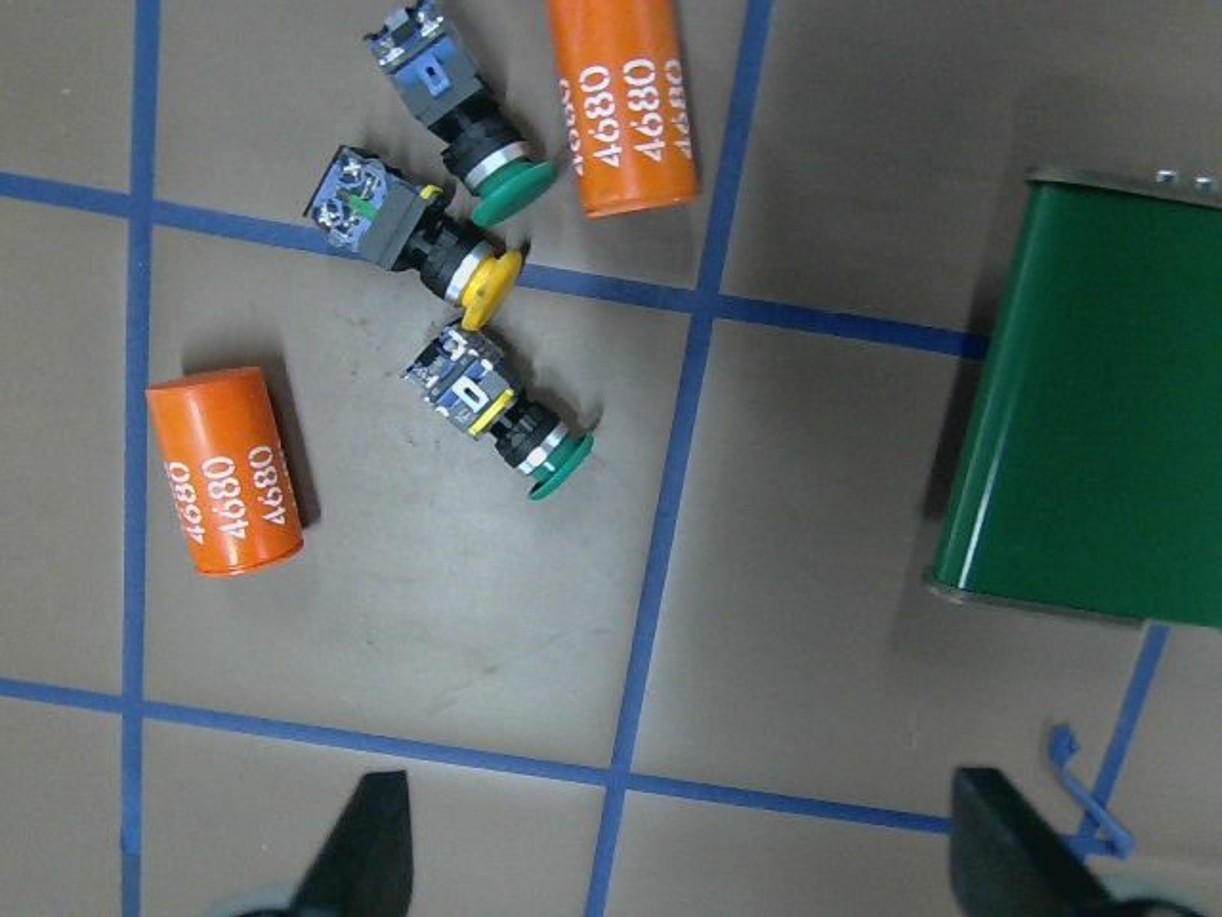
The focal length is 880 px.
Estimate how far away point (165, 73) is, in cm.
35.5
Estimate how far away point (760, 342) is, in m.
0.382
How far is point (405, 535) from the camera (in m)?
0.407
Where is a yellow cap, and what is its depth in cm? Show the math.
Pixel: (489, 285)
Opposite edges: (462, 325), (512, 250)
Size in pixels = sqrt((512 - 462)^2 + (325 - 250)^2) = 90 px
True size ≈ 3.5 cm
Depth = focal length * true size / size in pixels = 880 * 3.5 / 90 = 34.2 cm
